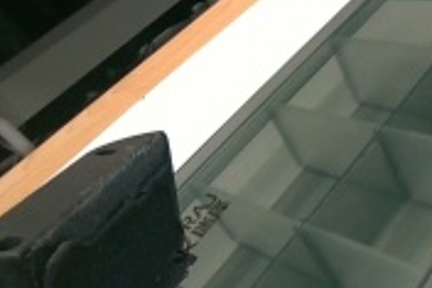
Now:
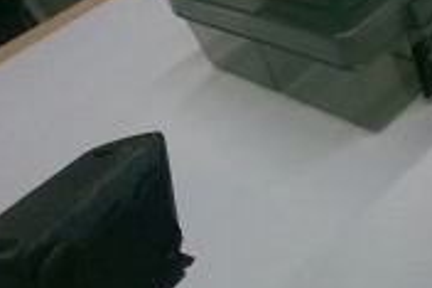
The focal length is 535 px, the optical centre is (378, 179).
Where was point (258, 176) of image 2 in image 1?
out of view
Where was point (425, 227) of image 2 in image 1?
out of view
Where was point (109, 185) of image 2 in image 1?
on the gripper
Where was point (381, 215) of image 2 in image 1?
out of view
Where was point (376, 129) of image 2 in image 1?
out of view
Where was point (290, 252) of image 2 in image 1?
out of view
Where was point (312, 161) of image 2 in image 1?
out of view
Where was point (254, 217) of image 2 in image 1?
out of view
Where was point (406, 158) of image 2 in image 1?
out of view
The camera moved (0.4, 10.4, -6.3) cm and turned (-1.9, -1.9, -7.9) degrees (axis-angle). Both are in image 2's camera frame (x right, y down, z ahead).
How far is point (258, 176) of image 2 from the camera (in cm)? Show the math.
In image 1: out of view, so can't triangulate
Depth by eye ~ 21.5 cm
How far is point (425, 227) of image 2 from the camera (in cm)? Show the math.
In image 1: out of view, so can't triangulate
Depth by eye ~ 17.6 cm
